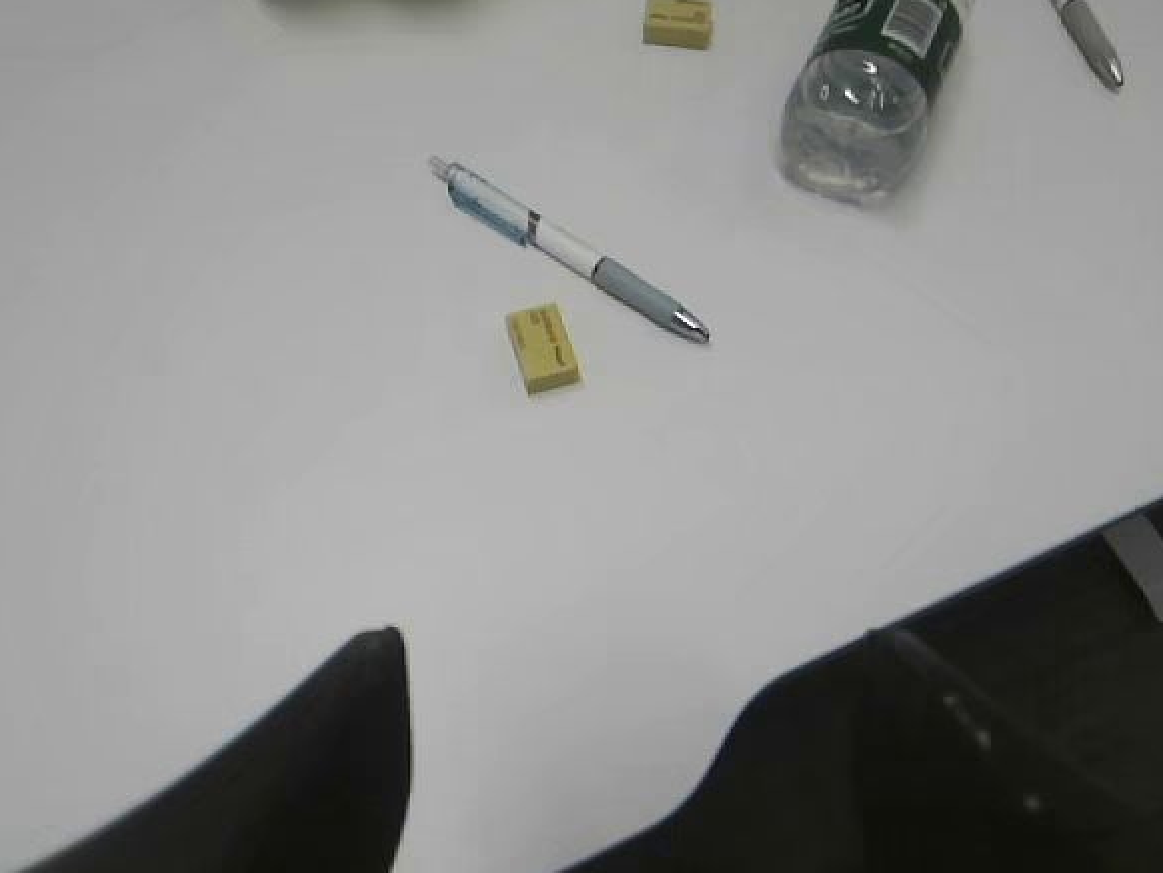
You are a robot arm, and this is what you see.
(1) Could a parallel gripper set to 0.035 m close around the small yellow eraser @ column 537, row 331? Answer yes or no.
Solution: yes
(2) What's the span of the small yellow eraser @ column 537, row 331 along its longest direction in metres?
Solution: 0.033 m
